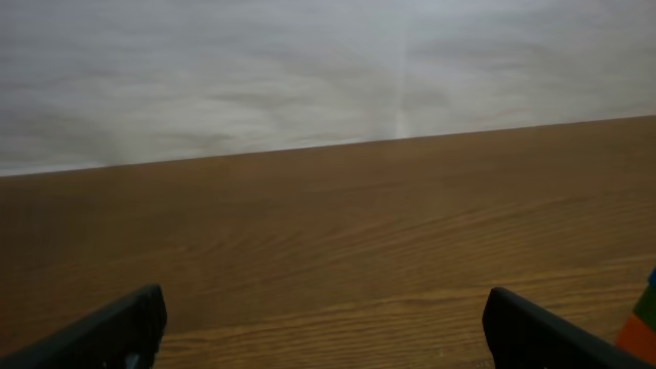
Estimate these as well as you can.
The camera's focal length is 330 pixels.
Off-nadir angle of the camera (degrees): 61°
